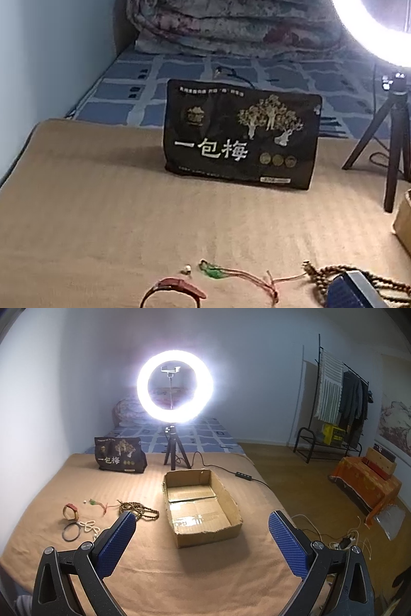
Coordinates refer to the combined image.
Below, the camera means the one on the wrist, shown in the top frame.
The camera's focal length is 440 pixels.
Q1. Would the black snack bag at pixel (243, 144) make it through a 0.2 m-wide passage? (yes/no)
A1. Yes

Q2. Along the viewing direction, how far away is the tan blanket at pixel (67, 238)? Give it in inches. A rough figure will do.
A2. Somewhere near 21 in.

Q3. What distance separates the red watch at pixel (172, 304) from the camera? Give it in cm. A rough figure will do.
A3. The depth is 44 cm.

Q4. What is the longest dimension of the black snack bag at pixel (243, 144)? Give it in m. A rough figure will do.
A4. Roughly 0.24 m at its longest.

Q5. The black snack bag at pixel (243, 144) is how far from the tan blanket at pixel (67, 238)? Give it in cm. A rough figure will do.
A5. approx 30 cm

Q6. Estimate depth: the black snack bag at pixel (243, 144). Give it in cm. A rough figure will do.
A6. About 65 cm.

